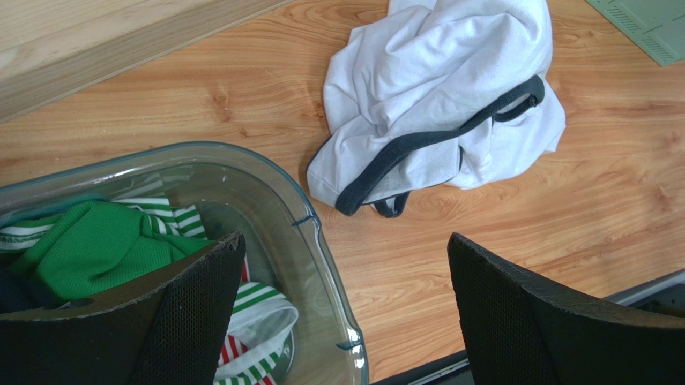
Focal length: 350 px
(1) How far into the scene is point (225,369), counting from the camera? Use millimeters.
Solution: 270 millimeters.
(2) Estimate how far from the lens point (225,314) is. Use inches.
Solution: 4.9 inches.
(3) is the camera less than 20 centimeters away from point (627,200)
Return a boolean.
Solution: False
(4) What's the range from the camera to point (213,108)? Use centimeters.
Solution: 31.0 centimeters.
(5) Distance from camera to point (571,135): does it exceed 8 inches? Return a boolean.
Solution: True
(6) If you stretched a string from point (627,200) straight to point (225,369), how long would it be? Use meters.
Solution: 0.570 meters.
